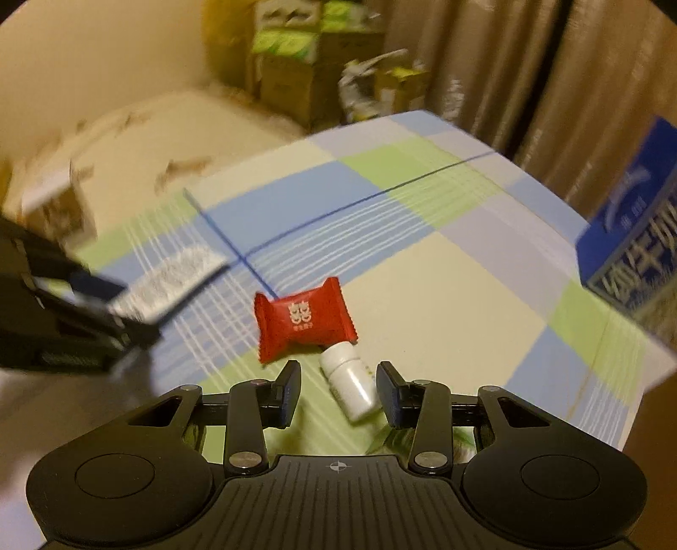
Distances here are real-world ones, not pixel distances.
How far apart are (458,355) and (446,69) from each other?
153.5cm

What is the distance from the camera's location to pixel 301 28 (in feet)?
2.977

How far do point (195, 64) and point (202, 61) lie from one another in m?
0.034

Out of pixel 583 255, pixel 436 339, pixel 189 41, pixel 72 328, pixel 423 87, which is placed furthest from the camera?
pixel 189 41

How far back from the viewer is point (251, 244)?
25.3 centimetres

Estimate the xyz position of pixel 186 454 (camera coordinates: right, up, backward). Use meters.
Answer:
(-0.032, -0.034, -0.055)

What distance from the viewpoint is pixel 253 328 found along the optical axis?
210mm

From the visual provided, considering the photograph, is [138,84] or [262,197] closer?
[262,197]

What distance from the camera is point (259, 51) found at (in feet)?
2.738

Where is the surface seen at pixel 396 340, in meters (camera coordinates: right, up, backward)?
(0.041, -0.033, -0.219)

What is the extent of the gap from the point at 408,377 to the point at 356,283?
83 mm

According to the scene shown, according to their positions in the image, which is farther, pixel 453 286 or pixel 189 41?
pixel 189 41

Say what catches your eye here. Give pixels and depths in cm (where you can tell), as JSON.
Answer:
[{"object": "red sachet", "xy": [303, 322], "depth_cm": 19.5}, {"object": "tube", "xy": [169, 279], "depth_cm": 21.4}, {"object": "blue box", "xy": [635, 262]}, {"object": "white bottle", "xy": [349, 381], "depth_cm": 17.4}]

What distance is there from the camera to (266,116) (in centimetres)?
100.8

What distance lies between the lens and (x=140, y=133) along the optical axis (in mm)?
898

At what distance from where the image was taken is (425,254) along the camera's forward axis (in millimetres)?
273

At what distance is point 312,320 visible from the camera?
197 mm

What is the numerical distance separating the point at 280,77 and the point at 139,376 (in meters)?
1.097
